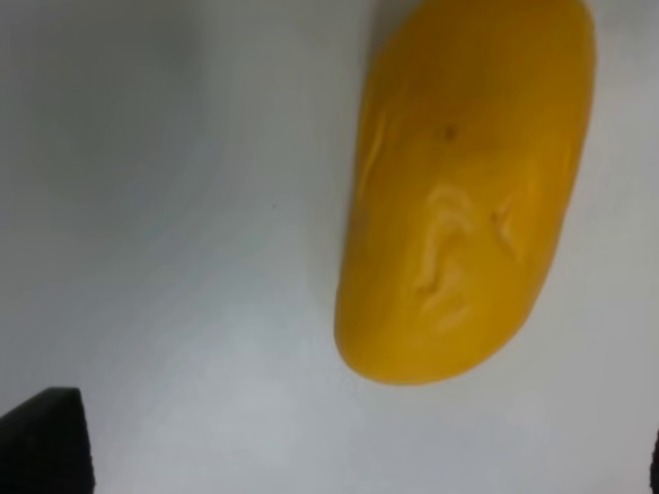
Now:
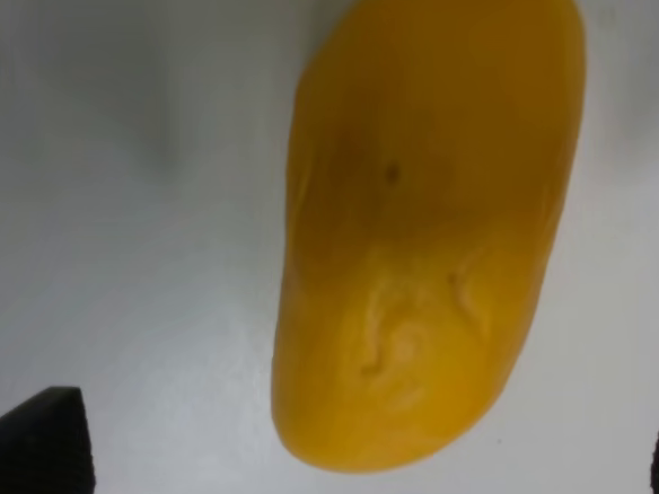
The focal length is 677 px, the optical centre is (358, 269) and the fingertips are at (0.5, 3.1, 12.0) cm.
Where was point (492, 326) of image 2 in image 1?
[525, 256]
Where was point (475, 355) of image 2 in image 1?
[512, 280]
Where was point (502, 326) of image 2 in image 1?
[534, 258]
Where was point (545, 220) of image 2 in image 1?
[567, 173]
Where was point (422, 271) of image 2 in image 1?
[471, 210]
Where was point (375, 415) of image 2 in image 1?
[431, 327]
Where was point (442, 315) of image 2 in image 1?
[486, 245]
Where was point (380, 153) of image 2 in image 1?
[442, 113]
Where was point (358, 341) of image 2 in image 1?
[417, 266]
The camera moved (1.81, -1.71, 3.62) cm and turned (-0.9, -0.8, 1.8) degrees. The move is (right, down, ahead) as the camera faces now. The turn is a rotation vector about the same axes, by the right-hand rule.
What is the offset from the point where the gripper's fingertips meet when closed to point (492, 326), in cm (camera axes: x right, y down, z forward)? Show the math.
Same point in image 1: (525, 256)
Lens distortion: small
Without the rotation = (525, 256) rotated by (0.9, 0.8, -1.8) degrees = (534, 240)
Parallax in y = 240 - 326 = -86 px
Pixels from centre = 240 - 269 = -29 px
Depth = (focal length · move down - pixels from centre · move ahead) / parallax = (677 · (-1.71) - (-29) · 3.62) / (-86) = (-1157.67 - (-104.98)) / (-86) = -1052.69 / (-86) = 12.2 cm
Right of the camera = (x - centre x) · depth / focal length = (492 - 358) · 12.2 / 677 = 2.4 cm
Down from the camera = (y - centre y) · depth / focal length = (326 - 269) · 12.2 / 677 = 1.0 cm
From the fingertips = (right, down, depth) - fingertips = (2.4, 1.0, 12.2) - (0.5, 3.1, 12.0) = (1.9, -2.1, 0.2) cm
Between the fingers? maybe
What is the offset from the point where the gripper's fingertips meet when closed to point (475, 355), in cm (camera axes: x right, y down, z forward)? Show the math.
Same point in image 1: (512, 280)
Lens distortion: small
Without the rotation = (512, 280) rotated by (0.9, 0.8, -1.8) degrees = (522, 264)
Parallax in y = 264 - 355 = -91 px
Pixels from centre = 264 - 269 = -5 px
Depth = (focal length · move down - pixels from centre · move ahead) / parallax = (677 · (-1.71) - (-5) · 3.62) / (-91) = (-1157.67 - (-18.1)) / (-91) = -1139.57 / (-91) = 12.5 cm
Right of the camera = (x - centre x) · depth / focal length = (475 - 358) · 12.5 / 677 = 2.2 cm
Down from the camera = (y - centre y) · depth / focal length = (355 - 269) · 12.5 / 677 = 1.6 cm
From the fingertips = (right, down, depth) - fingertips = (2.2, 1.6, 12.5) - (0.5, 3.1, 12.0) = (1.7, -1.5, 0.5) cm
Between the fingers? maybe
